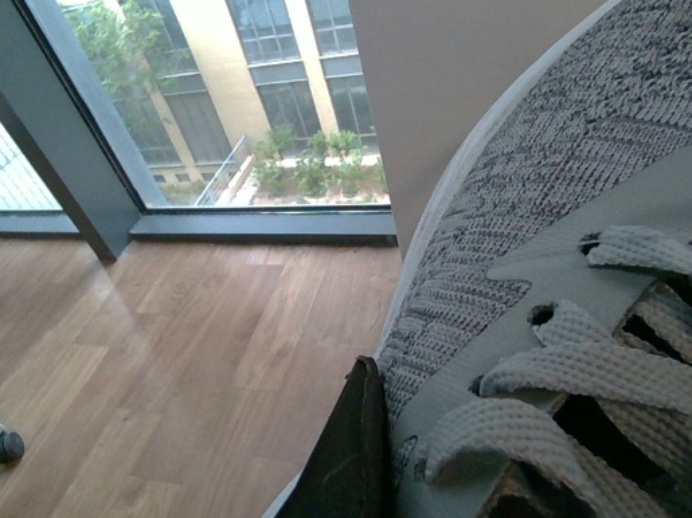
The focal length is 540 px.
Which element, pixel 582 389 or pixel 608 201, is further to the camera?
pixel 608 201

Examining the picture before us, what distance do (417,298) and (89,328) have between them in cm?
128.1

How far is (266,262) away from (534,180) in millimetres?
1165

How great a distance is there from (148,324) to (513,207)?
1.18 meters

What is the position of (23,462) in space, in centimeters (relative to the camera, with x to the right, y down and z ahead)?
(-59.4, 37.5, 96.1)

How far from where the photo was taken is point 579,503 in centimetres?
6.2

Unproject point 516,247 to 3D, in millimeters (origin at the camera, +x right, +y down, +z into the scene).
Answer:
(29, -2, 92)

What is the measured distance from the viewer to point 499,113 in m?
0.13

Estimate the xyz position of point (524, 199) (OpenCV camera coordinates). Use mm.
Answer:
(33, -11, 100)

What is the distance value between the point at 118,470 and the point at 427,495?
980 mm

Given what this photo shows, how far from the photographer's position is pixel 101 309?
4.135 ft

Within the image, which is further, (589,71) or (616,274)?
(589,71)

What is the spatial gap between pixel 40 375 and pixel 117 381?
0.21 m

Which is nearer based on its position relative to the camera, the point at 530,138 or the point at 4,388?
the point at 530,138

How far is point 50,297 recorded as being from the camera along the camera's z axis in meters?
1.35

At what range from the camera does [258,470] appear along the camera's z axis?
2.763 ft

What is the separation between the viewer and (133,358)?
43.40 inches

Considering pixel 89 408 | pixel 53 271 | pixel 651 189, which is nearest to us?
pixel 651 189

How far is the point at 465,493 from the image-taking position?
64 millimetres

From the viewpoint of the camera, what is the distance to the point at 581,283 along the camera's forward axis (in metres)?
0.08

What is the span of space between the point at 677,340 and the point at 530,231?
30mm

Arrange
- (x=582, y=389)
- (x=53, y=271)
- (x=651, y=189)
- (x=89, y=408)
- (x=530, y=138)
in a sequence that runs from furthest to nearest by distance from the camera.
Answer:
(x=53, y=271) > (x=89, y=408) > (x=530, y=138) > (x=651, y=189) > (x=582, y=389)

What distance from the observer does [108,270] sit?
1383mm
